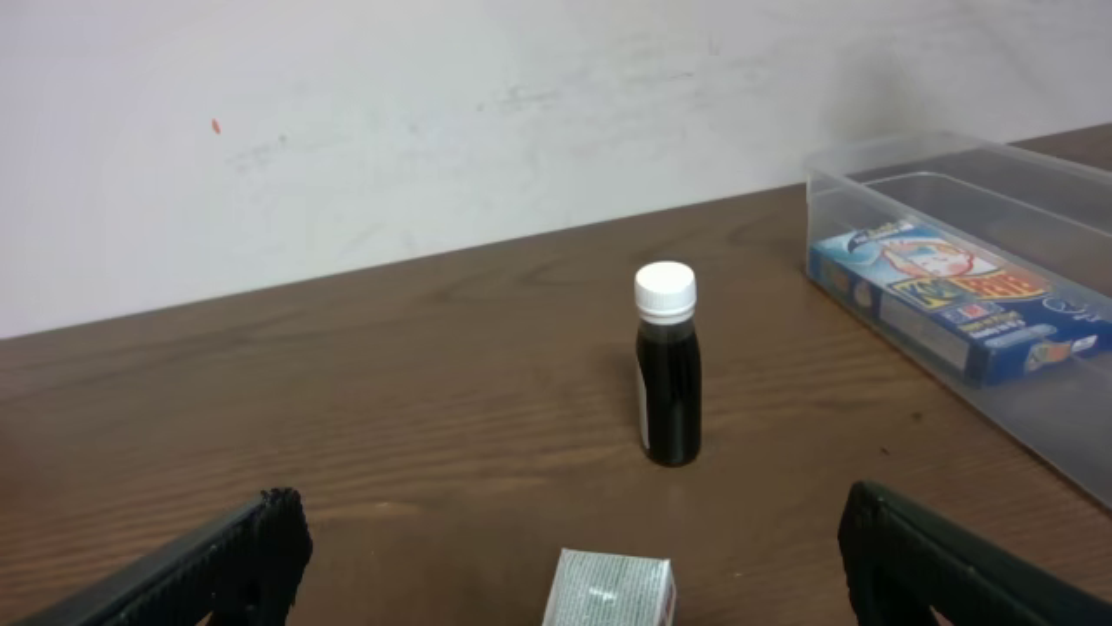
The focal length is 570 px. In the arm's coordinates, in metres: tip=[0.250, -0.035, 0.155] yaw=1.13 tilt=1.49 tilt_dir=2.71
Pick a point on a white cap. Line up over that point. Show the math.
White cap: pixel (666, 279)
Where the gripper would land: below the image
Offset right in the image: about 0.045 m
Offset up in the image: about 0.181 m
Image right, in the arm's axes = (cos(yaw), sin(yaw)) = (cos(1.13), sin(1.13)) = (0.427, 0.904)
Image up, in the arm's axes = (-sin(yaw), cos(yaw)) = (-0.904, 0.427)
Move = offset right * image right + offset up * image up = 0.045 * (0.427, 0.904) + 0.181 * (-0.904, 0.427) = (-0.144, 0.118) m
Goal = tip + move = (0.250, -0.035) + (-0.144, 0.118) = (0.106, 0.083) m
Length of the move = sqrt((-0.144)^2 + 0.118^2) = 0.186 m
Lined up before the move (within 0.02 m)? 0.186 >= 0.02, so no
